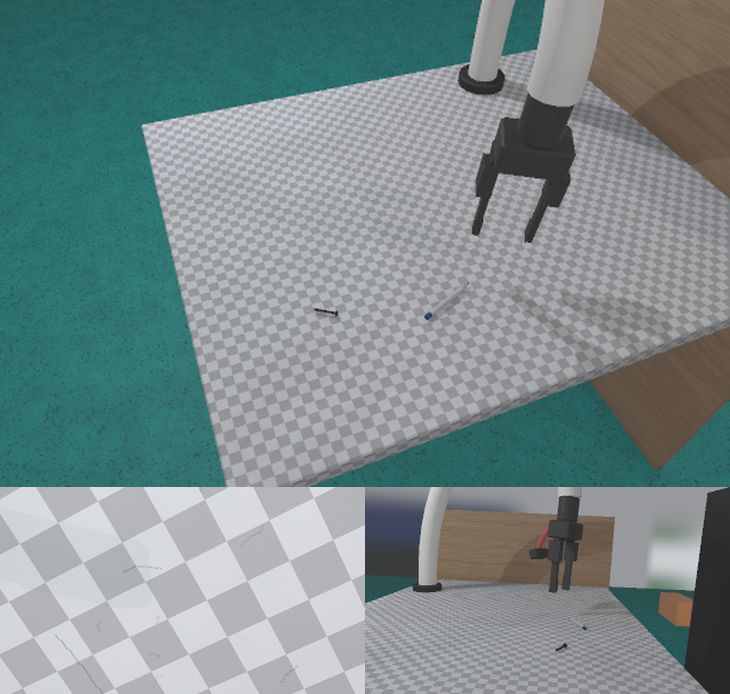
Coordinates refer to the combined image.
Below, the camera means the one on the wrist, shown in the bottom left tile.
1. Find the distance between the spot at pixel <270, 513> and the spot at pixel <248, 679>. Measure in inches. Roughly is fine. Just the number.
2
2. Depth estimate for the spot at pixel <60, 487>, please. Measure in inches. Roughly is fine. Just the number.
5
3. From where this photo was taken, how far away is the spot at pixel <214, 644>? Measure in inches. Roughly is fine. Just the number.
6
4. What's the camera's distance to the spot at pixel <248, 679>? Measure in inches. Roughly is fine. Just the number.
6
